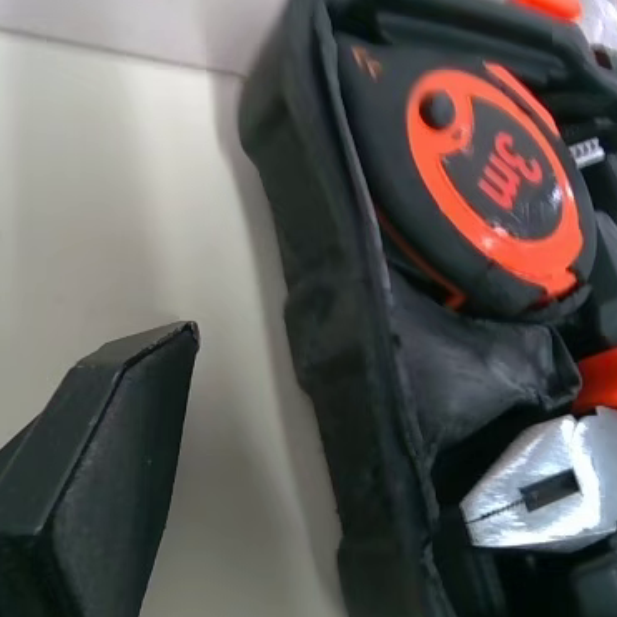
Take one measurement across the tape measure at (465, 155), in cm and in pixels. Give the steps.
True size ≈ 5.4 cm
Edges: (430, 51), (520, 312)
Apparent size = √((520 - 430)² + (312 - 51)²) = 276 px
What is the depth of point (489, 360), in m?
0.116
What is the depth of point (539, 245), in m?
0.121
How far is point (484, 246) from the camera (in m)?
0.112
